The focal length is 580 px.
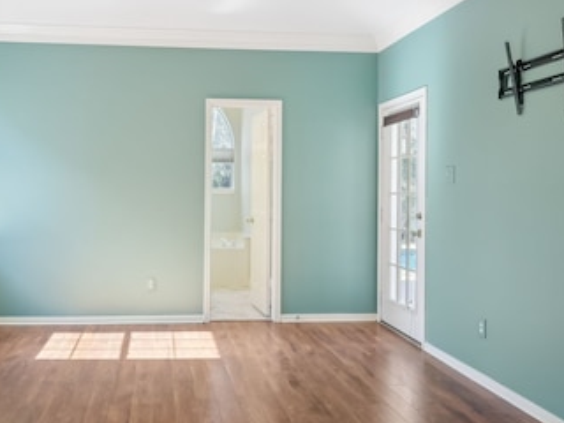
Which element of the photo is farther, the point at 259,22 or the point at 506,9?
the point at 259,22

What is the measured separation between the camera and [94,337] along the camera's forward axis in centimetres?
471

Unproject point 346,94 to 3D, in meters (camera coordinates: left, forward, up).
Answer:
(-0.59, 5.64, 1.13)

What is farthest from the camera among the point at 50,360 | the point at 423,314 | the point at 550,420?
the point at 423,314

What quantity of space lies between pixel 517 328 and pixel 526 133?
1163 millimetres

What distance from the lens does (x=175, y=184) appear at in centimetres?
530

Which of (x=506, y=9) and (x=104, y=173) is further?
(x=104, y=173)

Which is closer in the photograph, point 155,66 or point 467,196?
point 467,196

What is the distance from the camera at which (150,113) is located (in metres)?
5.23

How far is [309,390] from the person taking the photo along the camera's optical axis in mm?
3701

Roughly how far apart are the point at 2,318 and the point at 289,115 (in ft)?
10.7

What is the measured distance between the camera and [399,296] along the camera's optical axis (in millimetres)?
5312

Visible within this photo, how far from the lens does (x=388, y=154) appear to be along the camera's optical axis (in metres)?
5.53

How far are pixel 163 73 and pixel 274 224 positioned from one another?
1.77m

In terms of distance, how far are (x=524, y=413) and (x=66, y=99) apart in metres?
4.25

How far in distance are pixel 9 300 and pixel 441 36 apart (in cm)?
427

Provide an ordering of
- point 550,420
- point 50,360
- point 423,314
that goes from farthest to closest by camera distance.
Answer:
point 423,314 > point 50,360 > point 550,420

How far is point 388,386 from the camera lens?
12.6ft

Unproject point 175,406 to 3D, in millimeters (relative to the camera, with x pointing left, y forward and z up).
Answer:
(628, 3324, -1128)

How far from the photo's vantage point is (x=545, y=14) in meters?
3.40

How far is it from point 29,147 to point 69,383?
7.73 ft

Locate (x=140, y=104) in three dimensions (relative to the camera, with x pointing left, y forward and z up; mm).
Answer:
(1326, 5199, 991)

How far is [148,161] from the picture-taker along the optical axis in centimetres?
523
